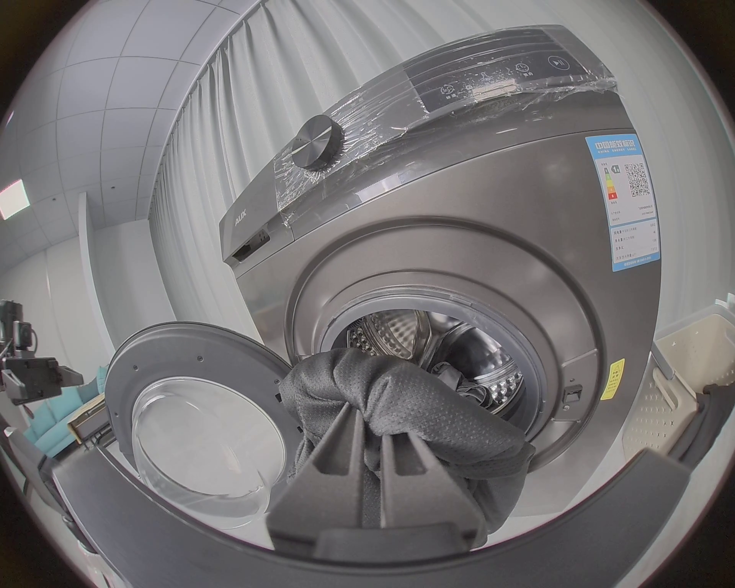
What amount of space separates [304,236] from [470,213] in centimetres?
18.0

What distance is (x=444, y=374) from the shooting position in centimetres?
46.2

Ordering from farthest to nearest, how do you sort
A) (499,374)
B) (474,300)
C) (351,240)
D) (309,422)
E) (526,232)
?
(499,374), (351,240), (474,300), (526,232), (309,422)

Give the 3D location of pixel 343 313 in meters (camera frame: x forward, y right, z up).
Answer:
(0.247, -0.031, -0.025)

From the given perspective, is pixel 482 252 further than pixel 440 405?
Yes

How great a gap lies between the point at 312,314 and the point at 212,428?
0.278 m

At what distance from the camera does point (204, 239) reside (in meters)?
1.301

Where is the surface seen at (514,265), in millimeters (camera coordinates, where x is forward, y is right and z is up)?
(144, 123, 24)

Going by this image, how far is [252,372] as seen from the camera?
276 mm

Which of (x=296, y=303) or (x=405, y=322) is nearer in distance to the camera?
(x=296, y=303)

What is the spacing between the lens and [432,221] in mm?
163

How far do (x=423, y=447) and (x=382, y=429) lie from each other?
1.5cm

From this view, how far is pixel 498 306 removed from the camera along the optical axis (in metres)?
0.164

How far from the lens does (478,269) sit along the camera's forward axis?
0.530ft

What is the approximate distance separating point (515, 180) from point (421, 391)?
16.2cm

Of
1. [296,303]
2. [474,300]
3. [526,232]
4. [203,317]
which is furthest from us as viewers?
[203,317]

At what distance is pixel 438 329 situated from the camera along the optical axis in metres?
0.502

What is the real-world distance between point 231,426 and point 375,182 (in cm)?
41.5

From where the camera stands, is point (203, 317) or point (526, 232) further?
point (203, 317)

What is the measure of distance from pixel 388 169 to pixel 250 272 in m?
0.279

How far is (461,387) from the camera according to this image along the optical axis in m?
0.431

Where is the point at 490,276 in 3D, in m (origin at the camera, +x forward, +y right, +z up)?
(0.158, 0.108, 0.015)

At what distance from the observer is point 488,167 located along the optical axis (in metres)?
0.123
